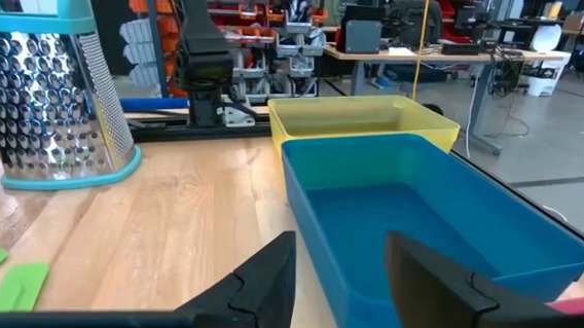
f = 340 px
Question: During a left-to-right gripper sweep in the camera's view, is the green utensil near x=13, y=297 reached after or before the gripper's present spot?
Answer: before

Question: Is a rightward sweep from the image centre the one that risks meeting the green utensil near x=13, y=297?
Answer: no

